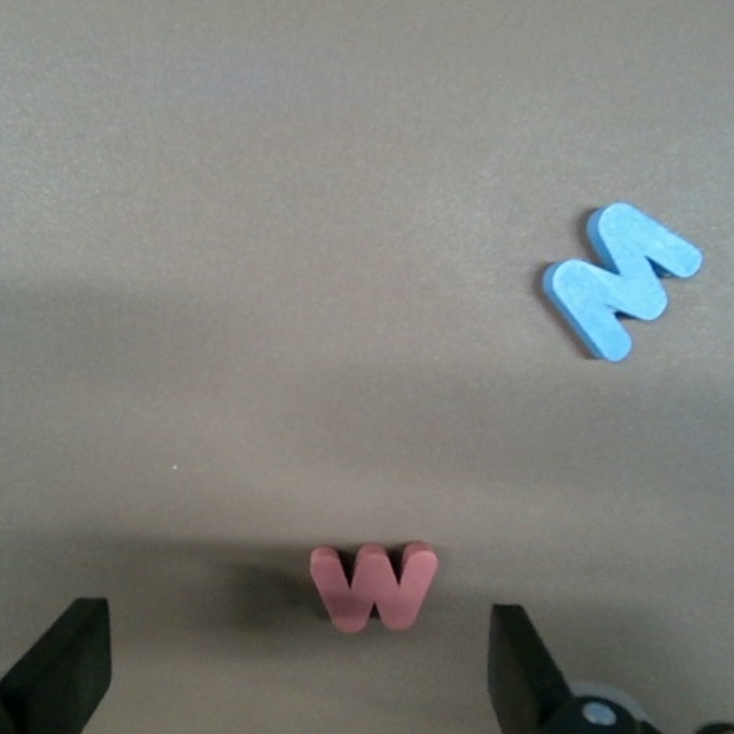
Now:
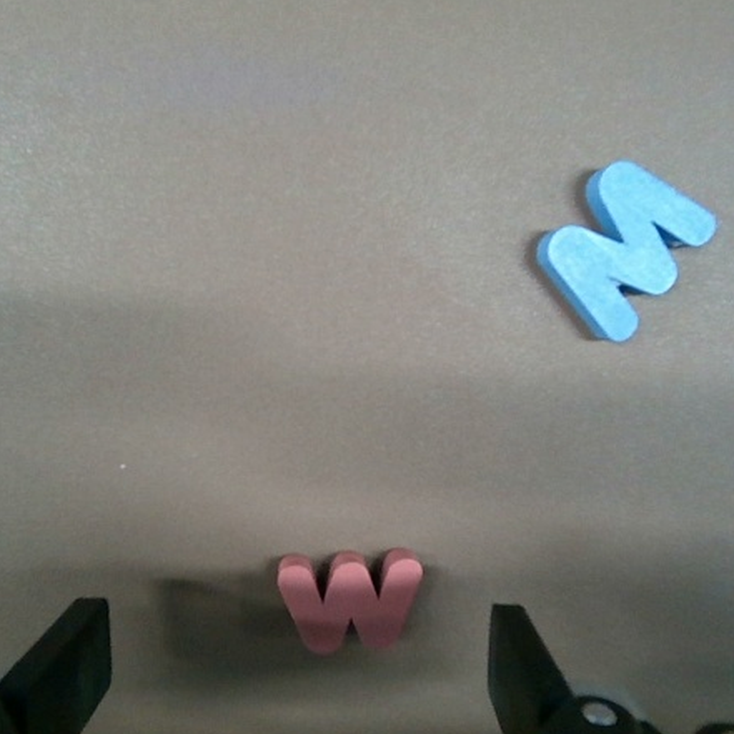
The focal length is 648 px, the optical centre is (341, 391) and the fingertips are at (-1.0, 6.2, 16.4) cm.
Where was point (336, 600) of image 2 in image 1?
[361, 586]
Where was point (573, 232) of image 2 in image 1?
[575, 265]
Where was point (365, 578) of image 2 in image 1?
[387, 567]
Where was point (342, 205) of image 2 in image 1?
[357, 228]
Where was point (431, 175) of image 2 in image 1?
[451, 213]
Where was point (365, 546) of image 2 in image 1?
[386, 539]
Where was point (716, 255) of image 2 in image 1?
[703, 284]
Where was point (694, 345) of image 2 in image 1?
[682, 363]
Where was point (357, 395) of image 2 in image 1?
[376, 401]
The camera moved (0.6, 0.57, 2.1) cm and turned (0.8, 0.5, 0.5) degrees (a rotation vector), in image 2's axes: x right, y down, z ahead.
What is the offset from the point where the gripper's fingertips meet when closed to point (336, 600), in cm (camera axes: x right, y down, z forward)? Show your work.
Same point in image 1: (361, 586)
Lens distortion: small
Corrected for the turn = (361, 586) rotated by (-0.8, -0.5, -0.5) degrees = (357, 596)
Disparity in x = 357 - 336 = 21 px
Pixels from centre = 357 - 341 = 16 px
Depth = (focal length · move right - pixels from centre · move ahead) / disparity = (648 · 0.6 - 16 · 2.1) / 21 = (388.8 - 33.6) / 21 = 355.2 / 21 = 16.9 cm
Right of the camera = (x - centre x) · depth / focal length = (336 - 341) · 16.9 / 648 = -0.1 cm
Down from the camera = (y - centre y) · depth / focal length = (600 - 391) · 16.9 / 648 = 5.5 cm
From the fingertips = (right, down, depth) - fingertips = (-0.1, 5.5, 16.9) - (-1.0, 6.2, 16.4) = (0.9, -0.7, 0.5) cm
Would the fingertips close on that exact spot? maybe
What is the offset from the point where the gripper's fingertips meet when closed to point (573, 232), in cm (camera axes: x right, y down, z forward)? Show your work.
Same point in image 1: (575, 265)
Lens distortion: small
Corrected for the turn = (575, 265) rotated by (-0.8, -0.5, -0.5) degrees = (567, 273)
Disparity in y = 273 - 232 = 41 px
Pixels from centre = 273 - 391 = -118 px
Depth = (focal length · move down - pixels from centre · move ahead) / disparity = (648 · 0.57 - (-118) · 2.1) / 41 = (369.36 - (-247.8)) / 41 = 617.16 / 41 = 15.1 cm
Right of the camera = (x - centre x) · depth / focal length = (573 - 341) · 15.1 / 648 = 5.4 cm
Down from the camera = (y - centre y) · depth / focal length = (232 - 391) · 15.1 / 648 = -3.7 cm
From the fingertips = (right, down, depth) - fingertips = (5.4, -3.7, 15.1) - (-1.0, 6.2, 16.4) = (6.4, -9.9, -1.3) cm
Would the fingertips close on that exact spot? no
